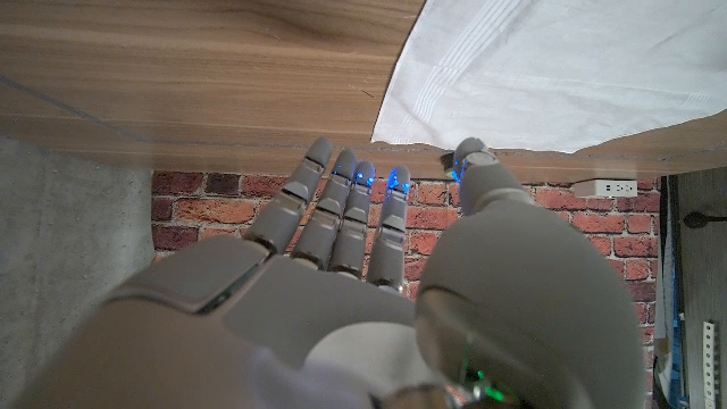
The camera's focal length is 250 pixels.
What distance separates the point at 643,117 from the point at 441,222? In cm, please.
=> Approx. 47.5 cm
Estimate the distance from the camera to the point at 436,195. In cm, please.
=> Approx. 76.1 cm
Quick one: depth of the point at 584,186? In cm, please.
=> Approx. 77.5 cm
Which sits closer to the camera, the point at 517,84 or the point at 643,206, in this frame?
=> The point at 517,84
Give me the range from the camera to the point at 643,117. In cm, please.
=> Approx. 32.7 cm
